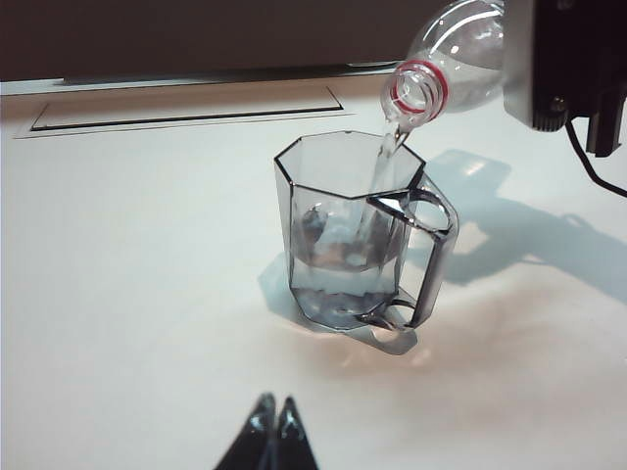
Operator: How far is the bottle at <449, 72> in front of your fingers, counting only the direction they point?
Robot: about 202 millimetres
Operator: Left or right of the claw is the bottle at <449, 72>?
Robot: right
